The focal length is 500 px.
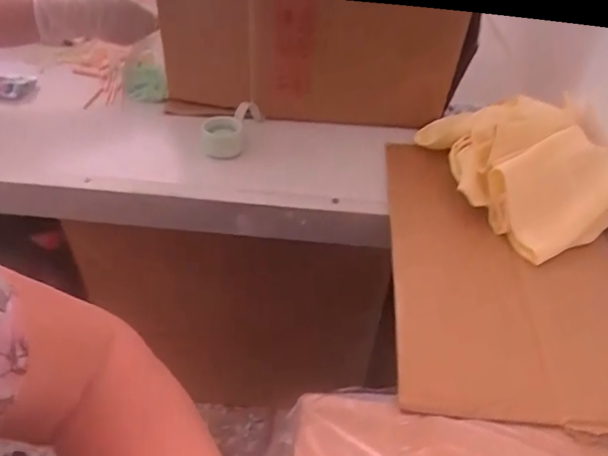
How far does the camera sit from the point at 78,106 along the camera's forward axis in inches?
27.65

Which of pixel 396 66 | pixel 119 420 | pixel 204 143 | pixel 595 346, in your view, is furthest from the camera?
pixel 396 66

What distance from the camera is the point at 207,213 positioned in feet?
1.831

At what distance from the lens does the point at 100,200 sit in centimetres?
56.2

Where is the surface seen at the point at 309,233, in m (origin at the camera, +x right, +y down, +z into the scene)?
(0.006, 0.006, 0.565)

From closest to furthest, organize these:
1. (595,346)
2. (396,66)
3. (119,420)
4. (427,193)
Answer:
(119,420), (595,346), (427,193), (396,66)

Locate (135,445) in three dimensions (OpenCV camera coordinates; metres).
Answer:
(-0.084, 0.109, 0.249)

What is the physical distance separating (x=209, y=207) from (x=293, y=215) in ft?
0.310

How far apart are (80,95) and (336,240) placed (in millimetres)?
426

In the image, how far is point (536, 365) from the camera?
0.454 m

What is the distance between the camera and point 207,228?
57.8cm

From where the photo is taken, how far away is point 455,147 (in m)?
0.569

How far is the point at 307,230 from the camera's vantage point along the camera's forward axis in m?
0.562

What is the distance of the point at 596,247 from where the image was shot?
1.657 ft

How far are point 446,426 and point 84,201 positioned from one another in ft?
1.450

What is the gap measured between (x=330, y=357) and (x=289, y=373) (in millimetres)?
73

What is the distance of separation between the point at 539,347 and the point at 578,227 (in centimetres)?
13.4

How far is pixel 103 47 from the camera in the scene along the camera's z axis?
757 millimetres

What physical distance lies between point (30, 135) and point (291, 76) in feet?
1.554

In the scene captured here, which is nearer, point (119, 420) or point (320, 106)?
point (119, 420)

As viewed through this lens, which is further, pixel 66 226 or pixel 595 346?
pixel 66 226

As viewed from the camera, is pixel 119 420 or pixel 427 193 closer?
pixel 119 420

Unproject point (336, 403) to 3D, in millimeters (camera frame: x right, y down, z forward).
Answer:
(26, 139, 393)
